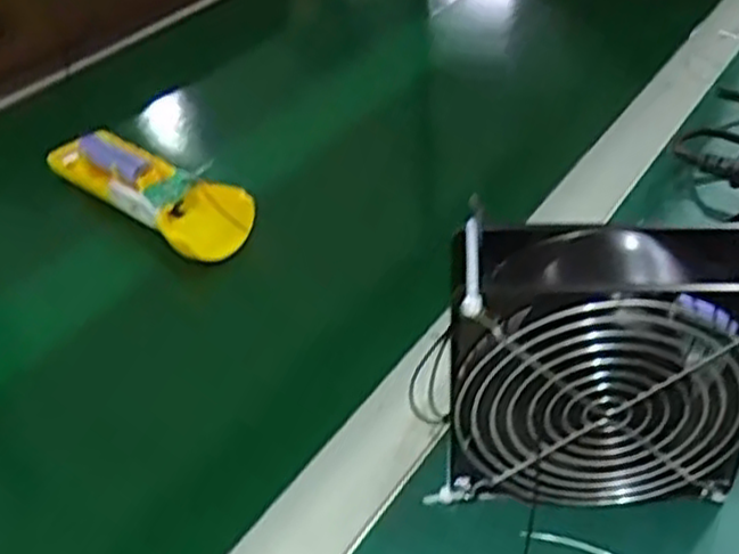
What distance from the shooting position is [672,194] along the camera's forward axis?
0.516m

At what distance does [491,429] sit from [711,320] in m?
0.094

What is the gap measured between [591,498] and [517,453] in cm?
4.3

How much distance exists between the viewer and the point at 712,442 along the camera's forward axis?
0.320 meters

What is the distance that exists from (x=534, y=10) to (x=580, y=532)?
0.895m

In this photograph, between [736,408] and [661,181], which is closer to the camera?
[736,408]

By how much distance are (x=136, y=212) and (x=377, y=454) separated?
8.93 inches

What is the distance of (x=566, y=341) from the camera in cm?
29.0

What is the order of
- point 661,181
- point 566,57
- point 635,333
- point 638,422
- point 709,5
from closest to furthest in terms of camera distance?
point 635,333, point 638,422, point 661,181, point 709,5, point 566,57

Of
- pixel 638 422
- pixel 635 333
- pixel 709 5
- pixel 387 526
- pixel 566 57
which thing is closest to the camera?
pixel 635 333

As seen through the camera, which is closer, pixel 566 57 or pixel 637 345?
pixel 637 345

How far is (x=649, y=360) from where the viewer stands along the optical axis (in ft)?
0.962

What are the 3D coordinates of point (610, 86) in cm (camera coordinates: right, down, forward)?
(34.2, -27.0, 115.7)

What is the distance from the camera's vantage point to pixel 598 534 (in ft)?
1.117

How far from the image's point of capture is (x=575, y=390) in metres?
0.304

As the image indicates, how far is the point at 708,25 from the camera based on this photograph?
682mm

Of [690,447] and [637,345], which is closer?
[637,345]

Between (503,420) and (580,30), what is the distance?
2.865 feet

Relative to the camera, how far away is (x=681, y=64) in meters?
0.645

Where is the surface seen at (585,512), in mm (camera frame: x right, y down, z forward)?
(92, 100, 348)

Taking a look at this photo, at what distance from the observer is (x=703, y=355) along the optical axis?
0.289 metres

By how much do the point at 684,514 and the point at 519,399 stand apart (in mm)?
101

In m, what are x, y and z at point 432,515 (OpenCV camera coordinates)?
(0.027, 0.102, 0.356)
